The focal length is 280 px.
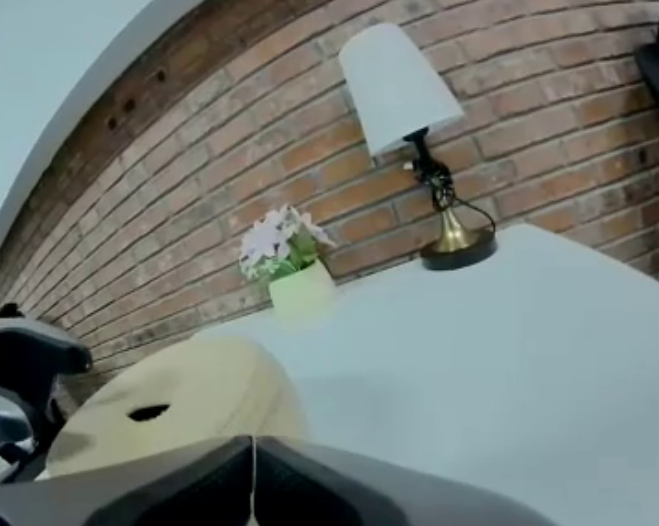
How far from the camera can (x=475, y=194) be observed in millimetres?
540

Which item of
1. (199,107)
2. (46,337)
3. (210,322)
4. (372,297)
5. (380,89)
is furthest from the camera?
(210,322)

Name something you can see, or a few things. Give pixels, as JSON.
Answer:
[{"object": "box", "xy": [179, 385]}]

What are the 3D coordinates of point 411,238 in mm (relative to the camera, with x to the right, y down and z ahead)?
(164, -51, 576)

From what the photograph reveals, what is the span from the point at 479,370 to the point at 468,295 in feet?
0.477

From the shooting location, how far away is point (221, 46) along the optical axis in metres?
0.508

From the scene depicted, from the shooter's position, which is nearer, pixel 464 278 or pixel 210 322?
pixel 464 278

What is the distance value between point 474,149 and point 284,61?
0.399 metres

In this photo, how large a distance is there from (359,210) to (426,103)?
0.785ft

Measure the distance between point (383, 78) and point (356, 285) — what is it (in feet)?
1.189

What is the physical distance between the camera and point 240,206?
1.962 ft

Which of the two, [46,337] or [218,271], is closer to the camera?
[46,337]

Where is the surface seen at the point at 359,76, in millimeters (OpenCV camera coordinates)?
(59, -287, 409)

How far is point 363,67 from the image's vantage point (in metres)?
0.398

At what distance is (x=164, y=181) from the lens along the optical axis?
60.0cm

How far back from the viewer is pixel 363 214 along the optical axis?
575 mm

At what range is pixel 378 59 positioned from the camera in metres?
0.385

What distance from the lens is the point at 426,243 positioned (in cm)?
57.5
